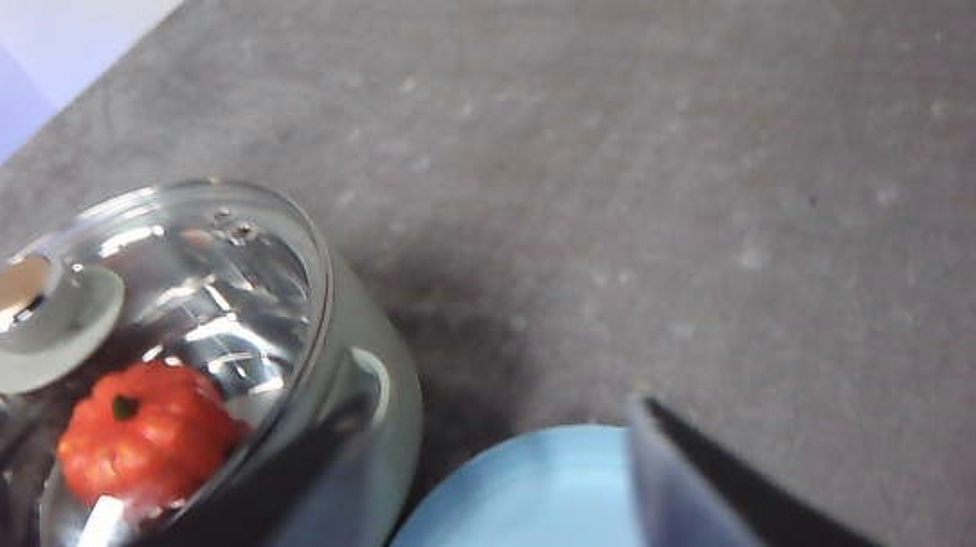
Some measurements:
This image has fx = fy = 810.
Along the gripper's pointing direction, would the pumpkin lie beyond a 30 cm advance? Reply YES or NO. NO
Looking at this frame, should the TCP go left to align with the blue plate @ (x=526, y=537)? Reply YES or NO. NO
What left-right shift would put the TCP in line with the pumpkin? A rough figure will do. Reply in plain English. That's 17 cm to the left.
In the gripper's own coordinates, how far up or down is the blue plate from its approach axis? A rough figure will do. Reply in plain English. It's 20 cm down.
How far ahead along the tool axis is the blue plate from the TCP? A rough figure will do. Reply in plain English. 21 cm ahead.
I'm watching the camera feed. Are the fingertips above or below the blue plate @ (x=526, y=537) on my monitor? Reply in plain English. The fingertips appear above the blue plate @ (x=526, y=537) in the picture.
